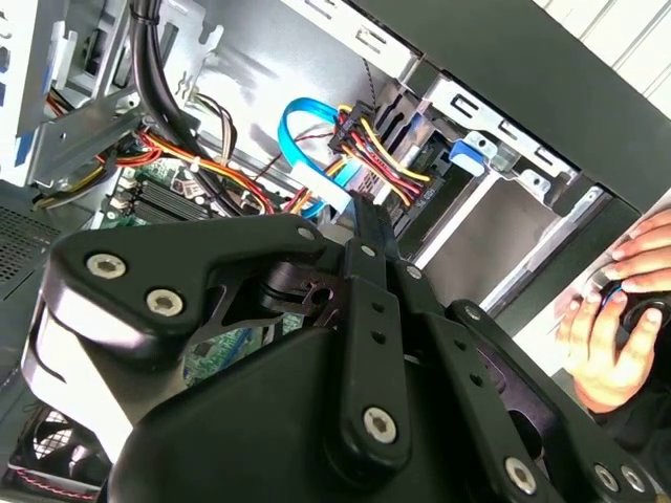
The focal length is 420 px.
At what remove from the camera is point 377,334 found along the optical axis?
86mm

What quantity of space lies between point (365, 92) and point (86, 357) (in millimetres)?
300

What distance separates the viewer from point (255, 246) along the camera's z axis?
99 mm

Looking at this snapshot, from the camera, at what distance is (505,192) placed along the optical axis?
0.939ft

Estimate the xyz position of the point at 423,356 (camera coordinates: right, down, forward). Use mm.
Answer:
(21, 25, 98)

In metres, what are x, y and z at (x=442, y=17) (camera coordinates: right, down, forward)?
(0.040, -0.086, 0.152)

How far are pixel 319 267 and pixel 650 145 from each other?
0.163m

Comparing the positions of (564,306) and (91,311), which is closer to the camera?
(91,311)

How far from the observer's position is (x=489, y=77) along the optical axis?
0.162 m

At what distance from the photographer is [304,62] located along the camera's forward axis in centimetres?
31.4

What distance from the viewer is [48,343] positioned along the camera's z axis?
7.7 centimetres

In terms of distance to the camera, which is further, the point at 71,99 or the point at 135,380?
the point at 71,99

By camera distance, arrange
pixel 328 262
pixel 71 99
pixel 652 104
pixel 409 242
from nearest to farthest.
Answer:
pixel 328 262 → pixel 652 104 → pixel 409 242 → pixel 71 99

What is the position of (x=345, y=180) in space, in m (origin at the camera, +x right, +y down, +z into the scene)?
(0.007, -0.047, 0.284)

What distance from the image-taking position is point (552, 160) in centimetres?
18.4

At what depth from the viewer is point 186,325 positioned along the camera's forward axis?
2.80 inches

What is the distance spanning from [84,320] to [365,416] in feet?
0.161

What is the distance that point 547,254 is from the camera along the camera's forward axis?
209mm

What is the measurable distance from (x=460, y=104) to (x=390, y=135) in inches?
3.12

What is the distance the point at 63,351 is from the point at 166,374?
0.063ft

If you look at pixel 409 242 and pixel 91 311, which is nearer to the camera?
pixel 91 311

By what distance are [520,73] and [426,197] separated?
0.064 m

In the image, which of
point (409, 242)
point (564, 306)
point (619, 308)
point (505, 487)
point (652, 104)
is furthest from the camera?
point (564, 306)
